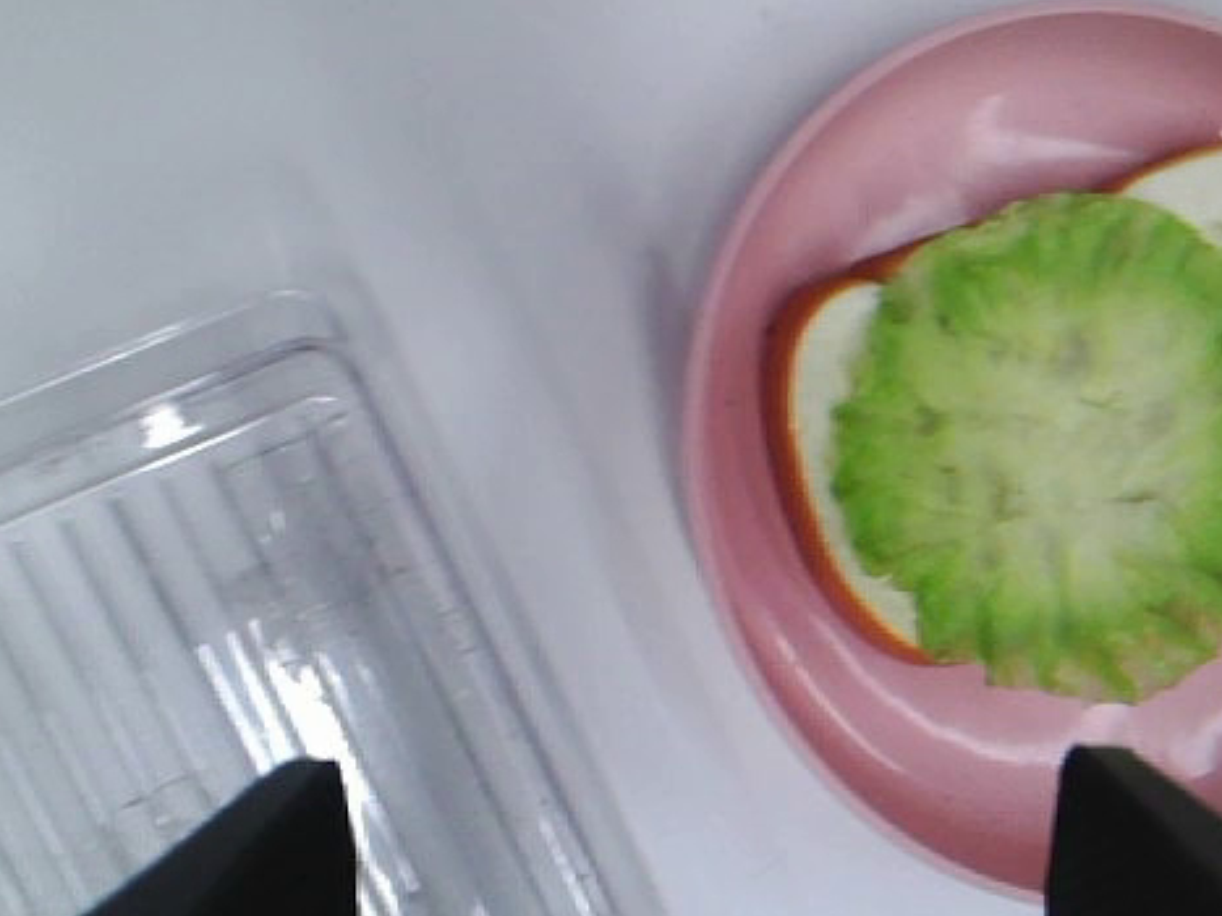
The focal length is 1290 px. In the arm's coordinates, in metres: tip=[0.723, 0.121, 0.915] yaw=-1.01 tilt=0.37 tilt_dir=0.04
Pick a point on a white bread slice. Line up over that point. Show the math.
White bread slice: pixel (1212, 187)
Spot straight below the gripper: (531, 602)
Error right in the image ≈ 0.158 m
Error up in the image ≈ 0.101 m
Image right, in the arm's axes = (cos(yaw), sin(yaw)) = (cos(-1.01), sin(-1.01)) = (0.532, -0.847)
Image up, in the arm's axes = (-sin(yaw), cos(yaw)) = (0.847, 0.532)
Move = error right * image right + error up * image up = 0.158 * (0.532, -0.847) + 0.101 * (0.847, 0.532) = (0.170, -0.080) m
New position = tip + move = (0.723, 0.121) + (0.170, -0.080) = (0.893, 0.041) m
Distance to move = sqrt(0.170^2 + (-0.080)^2) = 0.188 m
Lined up before the move (within 0.02 m)? 0.188 >= 0.02, so no
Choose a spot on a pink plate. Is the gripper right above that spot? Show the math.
Pink plate: pixel (1013, 103)
Spot straight below the gripper: (531, 602)
Error right in the image ≈ 0.115 m
Error up in the image ≈ 0.120 m
Image right, in the arm's axes = (cos(yaw), sin(yaw)) = (cos(-1.01), sin(-1.01)) = (0.532, -0.847)
Image up, in the arm's axes = (-sin(yaw), cos(yaw)) = (0.847, 0.532)
Move = error right * image right + error up * image up = 0.115 * (0.532, -0.847) + 0.120 * (0.847, 0.532) = (0.163, -0.034) m
New position = tip + move = (0.723, 0.121) + (0.163, -0.034) = (0.886, 0.087) m
Distance to move = sqrt(0.163^2 + (-0.034)^2) = 0.167 m
Lined up (within 0.02 m)? 0.167 >= 0.02, so no
